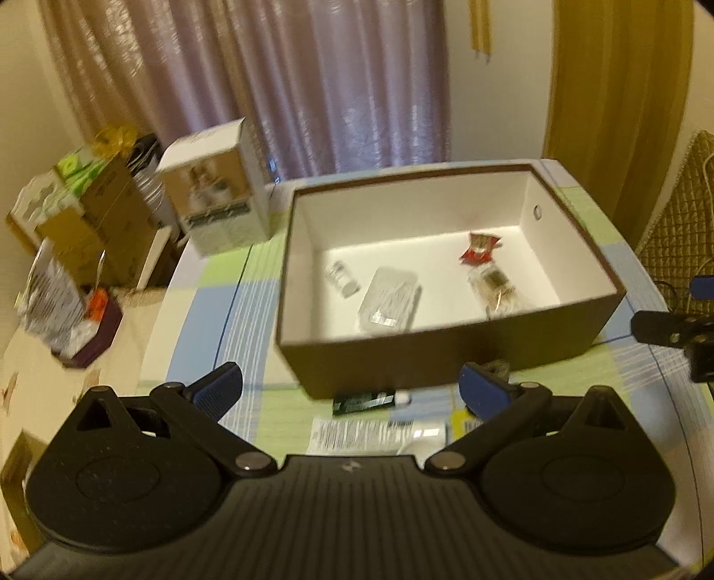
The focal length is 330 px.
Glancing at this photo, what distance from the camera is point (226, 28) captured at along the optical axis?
3.163 ft

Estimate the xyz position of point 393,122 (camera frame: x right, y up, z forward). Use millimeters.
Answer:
(193, 737, 1381)

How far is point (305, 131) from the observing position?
1402 mm

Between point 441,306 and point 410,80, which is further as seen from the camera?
point 410,80

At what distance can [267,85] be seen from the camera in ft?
3.968

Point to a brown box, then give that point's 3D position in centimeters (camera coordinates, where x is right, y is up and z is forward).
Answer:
(446, 353), at (8.5, -6.1, 28.3)

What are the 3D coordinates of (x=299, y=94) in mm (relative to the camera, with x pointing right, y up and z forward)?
(-223, 824, 1267)

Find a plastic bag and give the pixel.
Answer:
(54, 304)

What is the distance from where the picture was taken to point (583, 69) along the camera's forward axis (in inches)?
17.86

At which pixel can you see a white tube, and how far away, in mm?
(379, 433), 300 mm

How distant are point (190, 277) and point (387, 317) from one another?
34.0 centimetres

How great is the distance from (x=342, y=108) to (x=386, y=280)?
121.8 centimetres

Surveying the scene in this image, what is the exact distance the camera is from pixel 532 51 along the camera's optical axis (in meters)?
0.522

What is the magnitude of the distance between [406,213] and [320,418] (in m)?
0.297

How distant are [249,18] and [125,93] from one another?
70.7cm

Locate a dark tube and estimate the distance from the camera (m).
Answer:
[366, 402], 0.333 m

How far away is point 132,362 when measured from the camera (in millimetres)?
737

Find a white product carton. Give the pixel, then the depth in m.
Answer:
[214, 196], 0.461 m

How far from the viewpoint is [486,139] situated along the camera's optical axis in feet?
3.151

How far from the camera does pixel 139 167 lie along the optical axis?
3.736 ft

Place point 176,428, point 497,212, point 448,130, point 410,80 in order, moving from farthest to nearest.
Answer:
point 448,130 → point 410,80 → point 497,212 → point 176,428

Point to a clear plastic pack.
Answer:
[391,301]

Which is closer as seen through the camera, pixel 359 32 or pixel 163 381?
pixel 163 381
